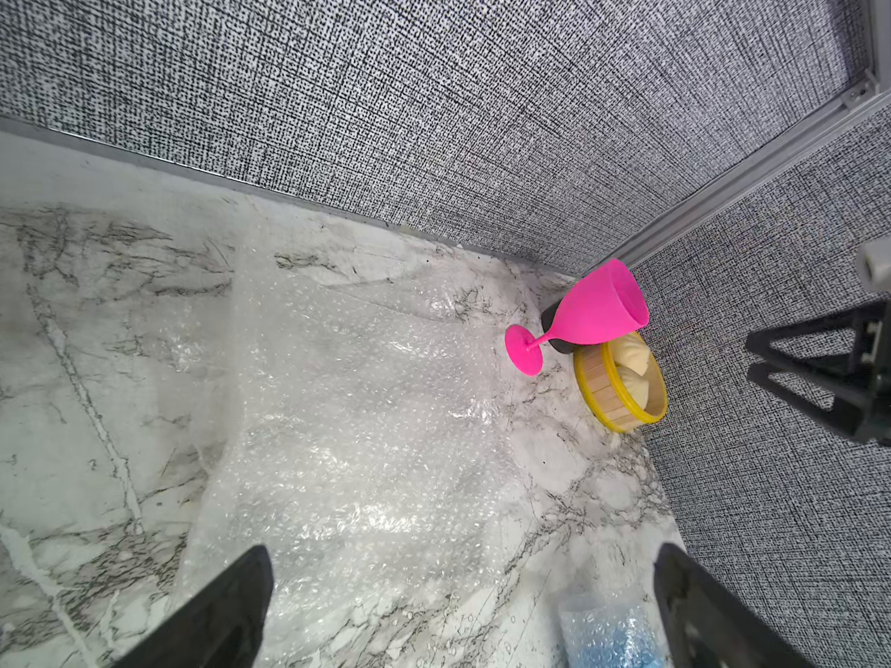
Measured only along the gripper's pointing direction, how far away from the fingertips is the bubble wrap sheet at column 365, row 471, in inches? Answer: 7.5
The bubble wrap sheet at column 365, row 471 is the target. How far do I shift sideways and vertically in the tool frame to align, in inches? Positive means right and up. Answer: -3.1, -6.1
